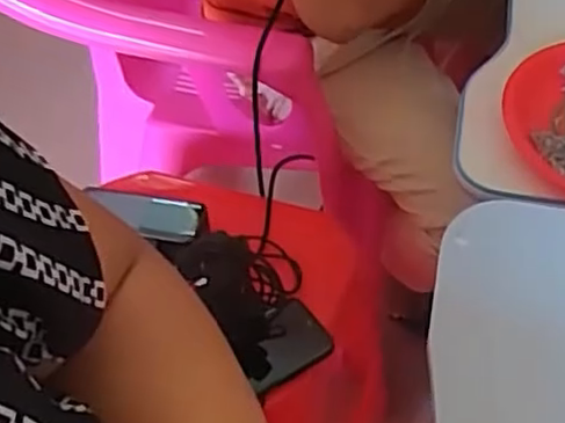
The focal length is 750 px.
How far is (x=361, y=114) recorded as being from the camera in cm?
94.6

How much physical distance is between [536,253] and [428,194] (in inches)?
15.70

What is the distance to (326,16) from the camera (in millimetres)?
813

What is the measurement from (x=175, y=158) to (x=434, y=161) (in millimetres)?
389

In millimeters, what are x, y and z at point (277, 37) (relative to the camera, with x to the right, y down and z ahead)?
(-1, -189, 833)

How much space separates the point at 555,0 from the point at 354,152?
11.98 inches

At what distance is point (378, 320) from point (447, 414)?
0.839 meters

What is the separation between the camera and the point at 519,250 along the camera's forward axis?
493 mm

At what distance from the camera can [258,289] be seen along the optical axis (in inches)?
30.99

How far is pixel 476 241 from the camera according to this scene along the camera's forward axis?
50.5 cm

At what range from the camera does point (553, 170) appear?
627mm

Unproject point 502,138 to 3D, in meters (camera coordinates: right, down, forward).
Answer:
(0.201, -0.066, 0.660)

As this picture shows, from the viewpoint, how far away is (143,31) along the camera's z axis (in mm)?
842

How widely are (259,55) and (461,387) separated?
0.485m

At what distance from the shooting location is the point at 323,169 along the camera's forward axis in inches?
39.14

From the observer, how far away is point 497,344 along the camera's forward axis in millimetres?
456

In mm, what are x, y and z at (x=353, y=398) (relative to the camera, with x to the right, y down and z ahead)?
(125, 323, 1291)
